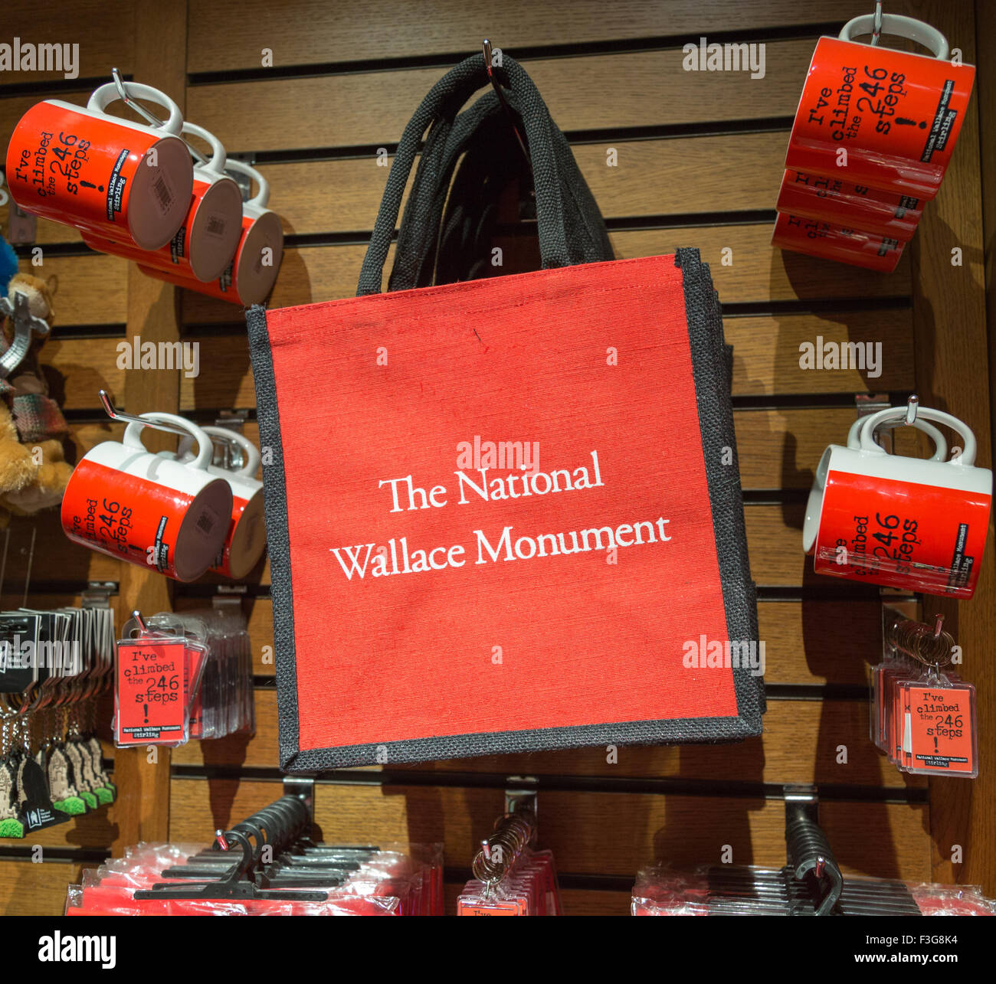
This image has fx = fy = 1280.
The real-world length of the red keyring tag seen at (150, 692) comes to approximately 65 mm.
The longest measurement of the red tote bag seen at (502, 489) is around 388 mm.
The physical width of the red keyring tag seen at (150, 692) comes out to 43 mm.
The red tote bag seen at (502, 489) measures 262 mm across.
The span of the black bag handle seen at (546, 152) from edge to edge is 119 mm.
